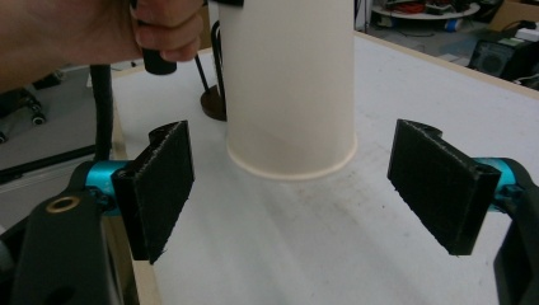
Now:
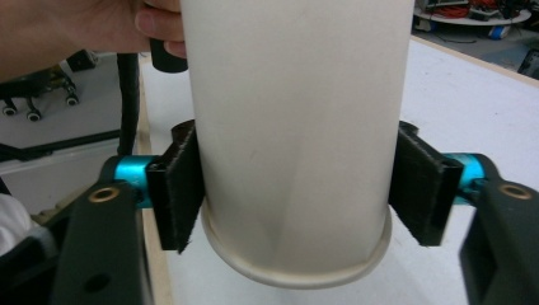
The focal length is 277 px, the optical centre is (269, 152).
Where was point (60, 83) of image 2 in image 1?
[23, 102]
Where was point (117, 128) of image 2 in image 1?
[90, 144]
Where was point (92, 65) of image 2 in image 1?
[57, 81]
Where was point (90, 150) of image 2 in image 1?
[63, 169]
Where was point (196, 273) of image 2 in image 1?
[178, 269]
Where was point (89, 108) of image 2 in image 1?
[58, 126]
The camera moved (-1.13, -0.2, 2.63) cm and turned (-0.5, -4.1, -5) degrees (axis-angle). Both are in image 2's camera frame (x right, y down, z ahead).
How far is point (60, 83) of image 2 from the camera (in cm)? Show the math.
Same point in image 1: (23, 102)
Lens distortion: small
With the camera's turn undone = (23, 102) rotated by (0.5, 4.1, 5) degrees = (61, 83)
Parallax in x = 61 - 60 = 1 px, too small to triangulate
Depth: about 170.8 cm
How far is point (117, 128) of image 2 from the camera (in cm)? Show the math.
Same point in image 1: (90, 144)
Lens distortion: small
With the camera's turn undone = (90, 144) rotated by (0.5, 4.1, 5) degrees = (118, 128)
Parallax in x = 118 - 117 = 1 px, too small to triangulate
Depth: about 147.4 cm
